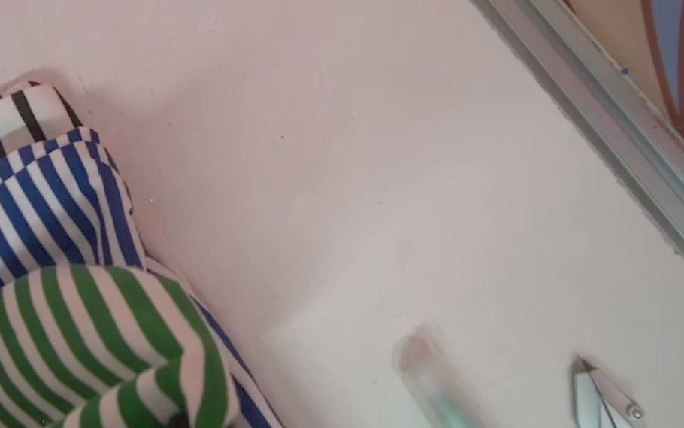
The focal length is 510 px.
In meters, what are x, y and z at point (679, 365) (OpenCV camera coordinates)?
(0.116, 0.049, 0.233)

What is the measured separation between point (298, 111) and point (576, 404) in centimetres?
14.2

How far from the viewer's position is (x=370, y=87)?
0.222m

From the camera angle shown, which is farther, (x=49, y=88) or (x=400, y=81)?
(x=400, y=81)

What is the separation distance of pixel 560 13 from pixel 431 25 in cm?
6.3

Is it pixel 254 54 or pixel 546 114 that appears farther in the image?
pixel 546 114

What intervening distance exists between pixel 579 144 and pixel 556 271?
5.0 centimetres

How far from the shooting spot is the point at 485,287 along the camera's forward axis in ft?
0.727

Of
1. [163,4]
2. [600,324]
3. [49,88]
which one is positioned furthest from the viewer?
[600,324]

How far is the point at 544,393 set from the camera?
221mm

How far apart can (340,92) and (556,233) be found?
3.84 inches

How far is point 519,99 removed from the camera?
9.26 inches

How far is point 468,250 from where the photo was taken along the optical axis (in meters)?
0.222

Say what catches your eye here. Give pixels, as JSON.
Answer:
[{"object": "green-striped garment", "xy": [85, 344]}]

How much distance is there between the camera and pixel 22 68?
0.190 meters

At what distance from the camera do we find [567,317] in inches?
8.93

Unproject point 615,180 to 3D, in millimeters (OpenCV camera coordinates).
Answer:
(103, -15, 240)

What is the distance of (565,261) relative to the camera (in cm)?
23.0
